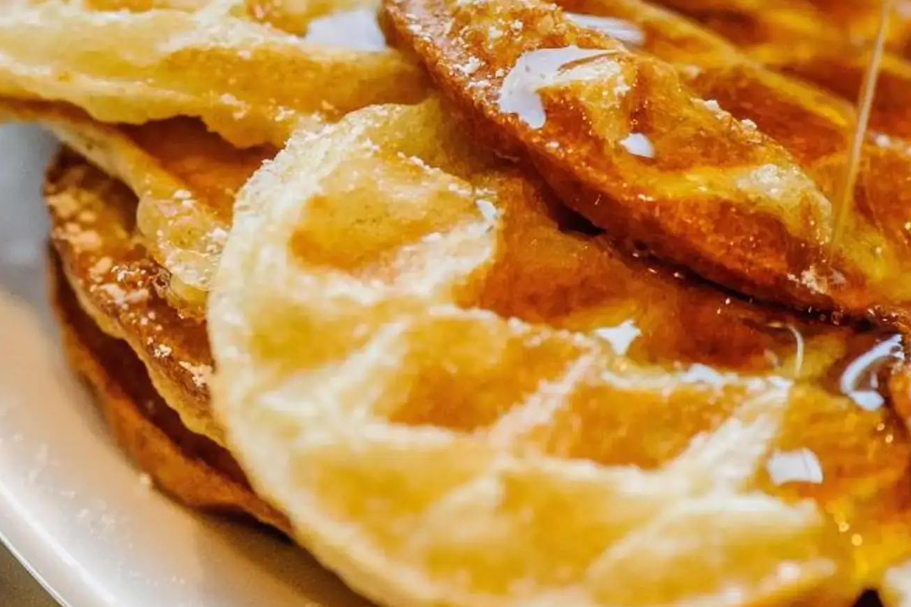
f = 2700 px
Tell me how far into the scene the golden brown waffle near <536, 405> sits, measured from the camera. A rough figure will do. Reply in plain English. The camera is separated from the golden brown waffle near <536, 405> by 207 mm.
Distance of pixel <64, 469> from the lens? A rough figure will do. Reply in plain English. The distance from the camera to pixel <64, 469> is 224 mm.
Check whether the distance from the camera to pixel <536, 599> exceeds 400 mm. no
How far does pixel <604, 149> lie from the point of view of this shot? A rough figure will do. Reply in plain English. The distance between the lens and pixel <604, 149> is 219 mm.
I'd like the distance from the camera to pixel <460, 284>. A rough figure will do. Reply in plain English. The range from the camera to pixel <460, 284> is 214 mm.
Distance, pixel <460, 284> to the golden brown waffle near <536, 405>? A rough figure will do. Reply in plain English. A string stretched from pixel <460, 284> to the golden brown waffle near <536, 405> would measure 12 mm.
